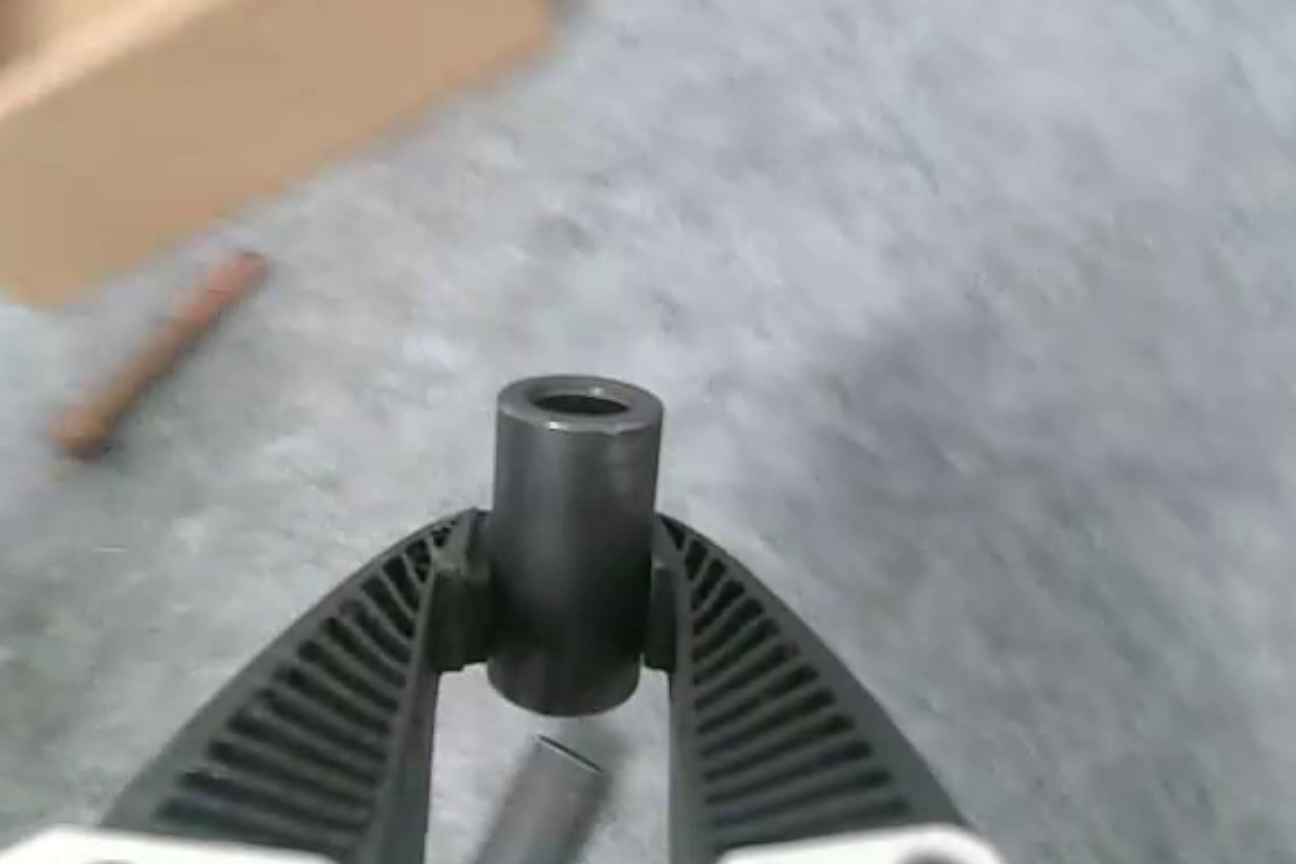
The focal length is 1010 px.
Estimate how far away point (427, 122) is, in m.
0.310
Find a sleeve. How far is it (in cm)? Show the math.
Position in the image: (578, 485)
Edges: (561, 715), (579, 374)
Size in pixels = sqrt((579 - 561)**2 + (715 - 374)**2) = 341 px
Physical size ~ 4.3 cm
Distance from the camera = focal length * physical size / size in pixels = 1010 * 4.3 / 341 = 12.7 cm
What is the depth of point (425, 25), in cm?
28.1
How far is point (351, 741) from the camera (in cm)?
9.1
